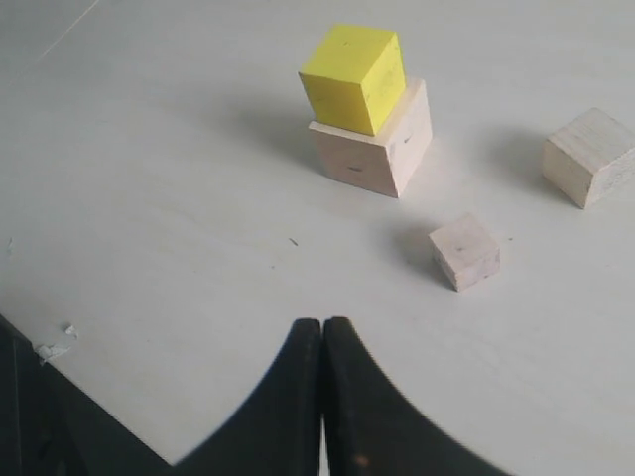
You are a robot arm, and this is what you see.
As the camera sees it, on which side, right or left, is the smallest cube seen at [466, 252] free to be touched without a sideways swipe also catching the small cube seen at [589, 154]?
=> left
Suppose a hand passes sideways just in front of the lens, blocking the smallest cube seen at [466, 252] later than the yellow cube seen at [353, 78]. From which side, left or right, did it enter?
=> left
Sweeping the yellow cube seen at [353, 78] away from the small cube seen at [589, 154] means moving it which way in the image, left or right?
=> left
